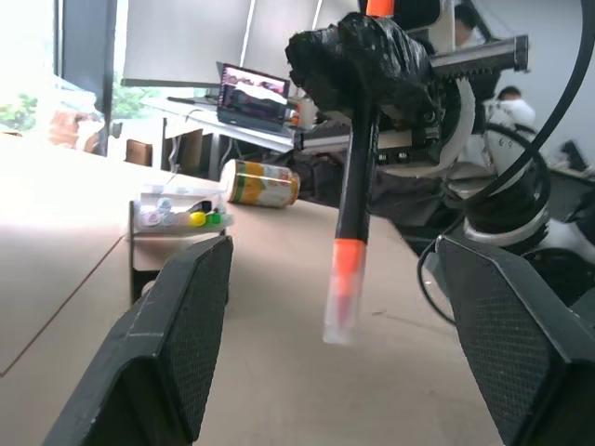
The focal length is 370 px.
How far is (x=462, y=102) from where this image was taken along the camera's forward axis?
0.180m

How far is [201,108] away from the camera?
1.344 m

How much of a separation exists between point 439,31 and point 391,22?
0.066m

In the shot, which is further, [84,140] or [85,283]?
[84,140]

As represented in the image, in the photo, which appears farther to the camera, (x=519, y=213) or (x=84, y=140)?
(x=84, y=140)

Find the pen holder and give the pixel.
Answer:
[177, 215]

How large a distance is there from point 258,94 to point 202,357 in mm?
1349

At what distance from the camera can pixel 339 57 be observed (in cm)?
12.0

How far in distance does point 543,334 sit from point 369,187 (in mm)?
84

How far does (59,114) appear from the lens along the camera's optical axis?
1.119 metres

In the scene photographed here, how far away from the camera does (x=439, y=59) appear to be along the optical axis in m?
0.159

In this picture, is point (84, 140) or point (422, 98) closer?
point (422, 98)

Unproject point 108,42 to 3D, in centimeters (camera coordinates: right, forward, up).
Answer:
(-58.2, 110.9, 56.3)

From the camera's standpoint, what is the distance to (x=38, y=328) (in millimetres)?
250

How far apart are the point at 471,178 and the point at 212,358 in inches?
9.99

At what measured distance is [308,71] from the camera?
4.73 inches

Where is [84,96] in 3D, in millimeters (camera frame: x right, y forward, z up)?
(-667, 1130, 405)

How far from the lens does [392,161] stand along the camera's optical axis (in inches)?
6.83
